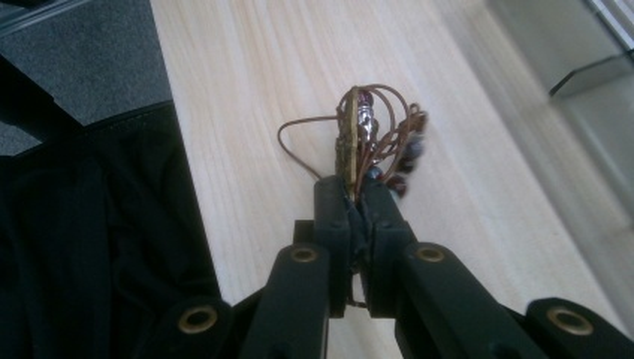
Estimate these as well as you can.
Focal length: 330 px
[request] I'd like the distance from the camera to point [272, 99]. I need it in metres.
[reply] 0.156 metres
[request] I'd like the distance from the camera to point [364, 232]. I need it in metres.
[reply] 0.083 metres
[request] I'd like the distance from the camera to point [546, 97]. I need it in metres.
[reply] 0.140 metres
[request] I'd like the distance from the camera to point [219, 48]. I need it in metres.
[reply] 0.168 metres
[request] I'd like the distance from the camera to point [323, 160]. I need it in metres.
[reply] 0.144 metres
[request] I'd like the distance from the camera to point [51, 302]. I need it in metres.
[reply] 0.202 metres
